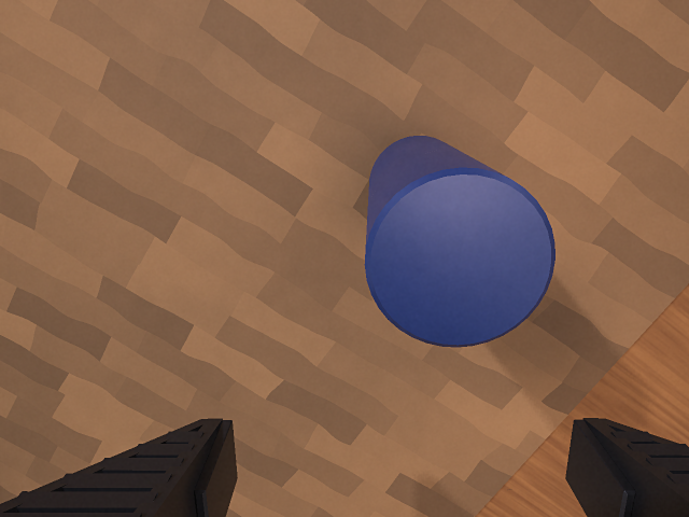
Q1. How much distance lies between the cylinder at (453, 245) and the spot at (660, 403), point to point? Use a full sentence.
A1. A string stretched from the cylinder at (453, 245) to the spot at (660, 403) would measure 15.0 centimetres.

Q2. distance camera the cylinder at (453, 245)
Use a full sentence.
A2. In this image, the depth of the cylinder at (453, 245) is roughly 8.1 centimetres.

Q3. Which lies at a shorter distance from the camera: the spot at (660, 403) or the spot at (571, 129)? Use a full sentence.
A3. Between the spot at (660, 403) and the spot at (571, 129), the one that comes first in depth is the spot at (571, 129).

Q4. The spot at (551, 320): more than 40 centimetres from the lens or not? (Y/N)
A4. N

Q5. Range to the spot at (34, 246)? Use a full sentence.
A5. Measured from the camera, the spot at (34, 246) is 17.5 centimetres away.

